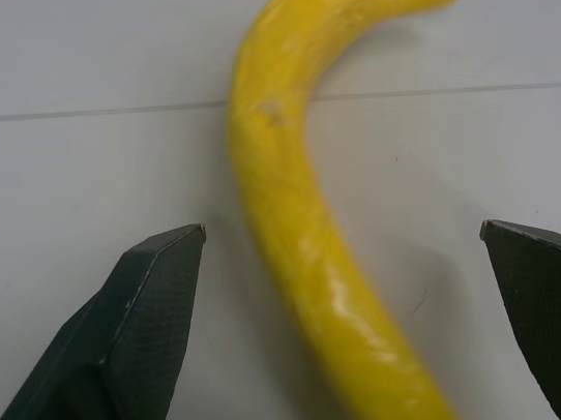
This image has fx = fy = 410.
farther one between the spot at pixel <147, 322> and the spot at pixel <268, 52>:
spot at pixel <268, 52>
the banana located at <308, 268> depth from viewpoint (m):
0.082
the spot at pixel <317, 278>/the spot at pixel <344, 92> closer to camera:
spot at pixel <317, 278>
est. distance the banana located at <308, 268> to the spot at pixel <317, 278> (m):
0.003
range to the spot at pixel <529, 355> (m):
0.080
